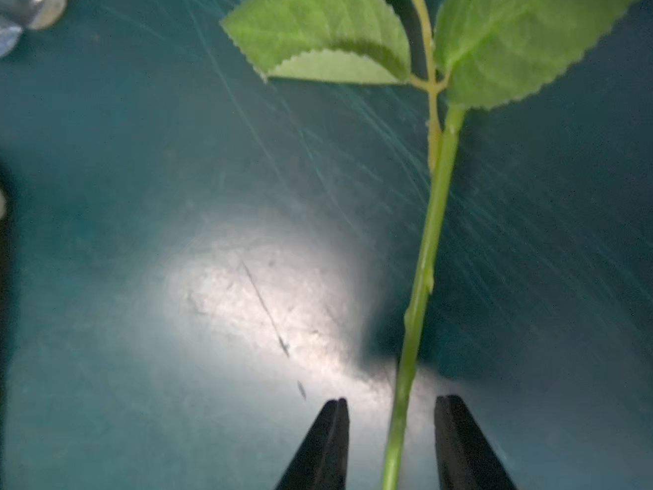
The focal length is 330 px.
Q: What's the distance to the stem at x=417, y=301 from the camera position in cm? A rough figure will do. Write numbers in words.
A: Ten centimetres
Q: distance pixel x=235, y=144 and the stem at x=417, y=301
(Unit: cm) A rough figure will do. Write numbers in words.
A: Seven centimetres
Q: What's the depth of pixel x=235, y=144 in this frame in cm? A rough figure will do. Write numbers in words.
A: Eleven centimetres
Q: What depth would a depth sensor at the camera report for pixel x=540, y=423 in cm? A rough figure will do. Write numbers in words.
A: Ten centimetres
Q: Does pixel x=337, y=202 lie beyond 20 centimetres of the camera?
A: Nope
Q: Depth-wise, which is further back, pixel x=24, y=71 or pixel x=602, y=483?
A: Pixel x=24, y=71
